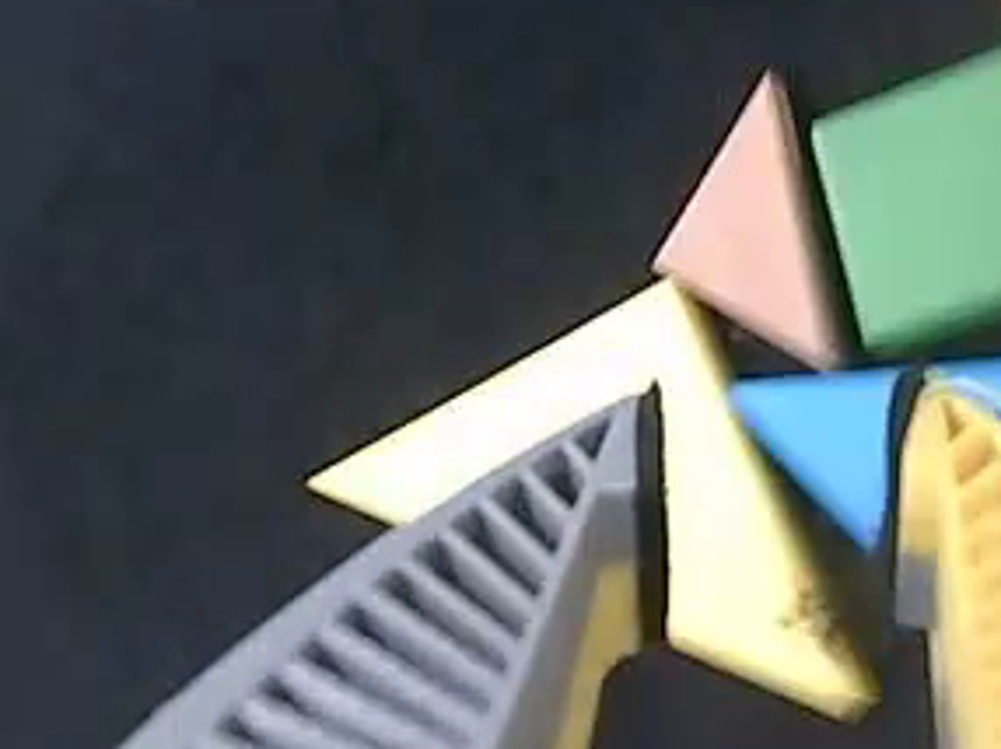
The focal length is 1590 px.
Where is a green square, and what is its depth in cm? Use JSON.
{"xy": [953, 194], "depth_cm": 23.0}
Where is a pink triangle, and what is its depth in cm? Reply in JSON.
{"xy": [754, 246], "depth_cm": 24.3}
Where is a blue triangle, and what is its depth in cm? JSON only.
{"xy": [824, 439], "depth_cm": 22.8}
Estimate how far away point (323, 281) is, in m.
0.280
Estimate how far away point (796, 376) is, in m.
0.236
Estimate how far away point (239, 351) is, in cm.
28.4
